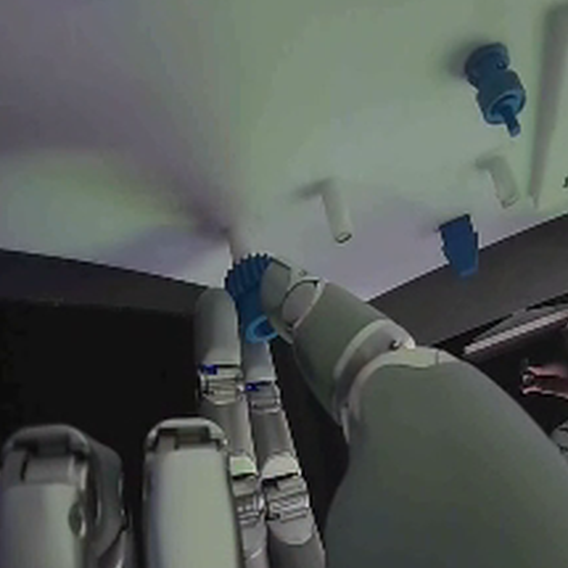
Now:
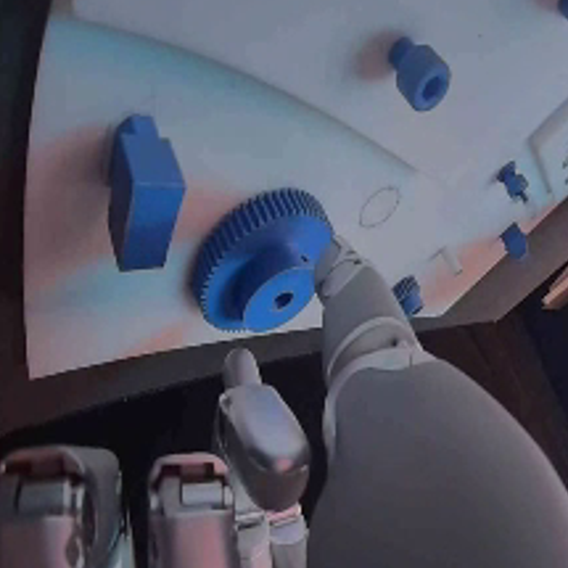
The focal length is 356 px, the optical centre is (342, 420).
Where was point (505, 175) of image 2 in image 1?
[484, 65]
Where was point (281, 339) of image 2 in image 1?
out of view
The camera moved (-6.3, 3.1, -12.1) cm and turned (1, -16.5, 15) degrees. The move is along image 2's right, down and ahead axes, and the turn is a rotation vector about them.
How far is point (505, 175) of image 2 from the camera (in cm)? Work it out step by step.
Same point in image 1: (484, 65)
Lens distortion: too large to triangulate
Depth by eye ≈ 18.9 cm
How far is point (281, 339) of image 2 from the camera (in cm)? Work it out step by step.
Same point in image 1: out of view, so can't triangulate
Depth by eye ≈ 23.3 cm
